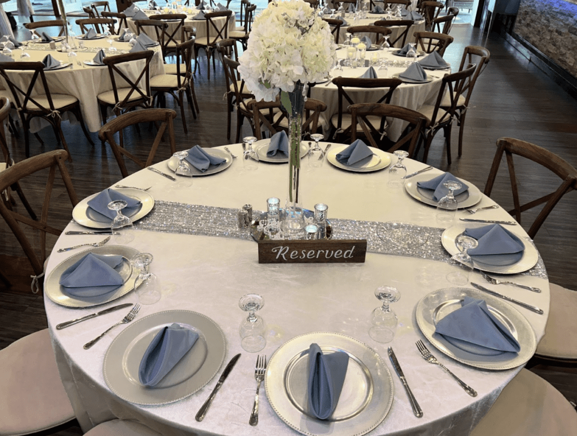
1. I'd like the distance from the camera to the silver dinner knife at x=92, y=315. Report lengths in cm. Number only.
161.7
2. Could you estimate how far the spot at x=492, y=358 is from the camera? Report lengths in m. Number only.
1.489
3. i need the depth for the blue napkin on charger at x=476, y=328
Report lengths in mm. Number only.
1523
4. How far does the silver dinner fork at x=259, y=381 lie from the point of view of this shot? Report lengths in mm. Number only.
1435
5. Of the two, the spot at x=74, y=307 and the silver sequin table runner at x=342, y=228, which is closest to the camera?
spot at x=74, y=307
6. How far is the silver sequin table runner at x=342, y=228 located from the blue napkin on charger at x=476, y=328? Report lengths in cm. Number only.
61.3
